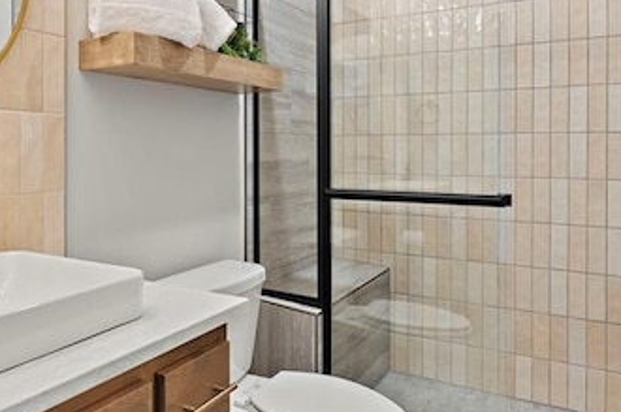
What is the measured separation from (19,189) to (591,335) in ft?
7.77

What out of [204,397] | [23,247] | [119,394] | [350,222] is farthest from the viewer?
[350,222]

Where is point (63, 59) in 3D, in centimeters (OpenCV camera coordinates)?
(-62, -36, 137)

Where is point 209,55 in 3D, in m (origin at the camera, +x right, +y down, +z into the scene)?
(-0.29, -0.43, 1.62)

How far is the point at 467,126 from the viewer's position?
209cm

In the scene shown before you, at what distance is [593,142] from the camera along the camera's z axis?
2634mm

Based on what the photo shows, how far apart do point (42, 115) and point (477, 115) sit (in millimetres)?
1418

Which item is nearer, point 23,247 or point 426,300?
point 23,247

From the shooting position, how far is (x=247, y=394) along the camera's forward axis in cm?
178

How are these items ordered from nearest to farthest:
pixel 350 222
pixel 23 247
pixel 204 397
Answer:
pixel 204 397 → pixel 23 247 → pixel 350 222

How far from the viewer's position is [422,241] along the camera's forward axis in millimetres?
2183

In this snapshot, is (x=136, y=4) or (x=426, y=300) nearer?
(x=136, y=4)

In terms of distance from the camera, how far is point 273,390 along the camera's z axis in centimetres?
176

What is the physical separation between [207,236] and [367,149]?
0.65 m

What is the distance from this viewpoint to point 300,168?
2.28 meters

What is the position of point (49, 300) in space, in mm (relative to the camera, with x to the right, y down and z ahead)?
(-373, 135, 813)

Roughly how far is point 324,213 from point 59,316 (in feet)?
4.75

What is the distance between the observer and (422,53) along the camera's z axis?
2112mm

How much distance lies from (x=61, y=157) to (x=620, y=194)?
2.23m

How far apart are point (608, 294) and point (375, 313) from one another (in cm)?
104

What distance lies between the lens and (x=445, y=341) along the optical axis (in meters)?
2.24

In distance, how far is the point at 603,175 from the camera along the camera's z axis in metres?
2.65
